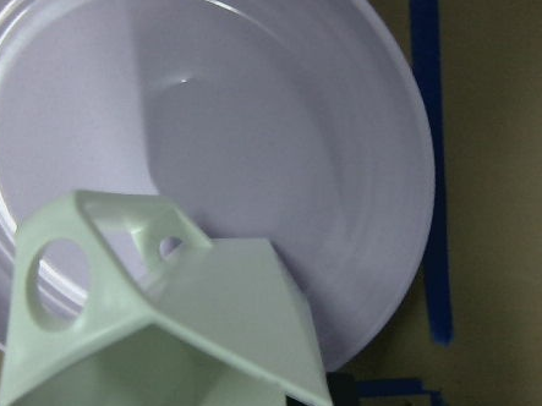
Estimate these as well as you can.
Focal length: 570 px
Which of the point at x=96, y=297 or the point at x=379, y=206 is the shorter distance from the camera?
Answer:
The point at x=96, y=297
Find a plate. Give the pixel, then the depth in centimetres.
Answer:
x=253, y=87, 21 centimetres
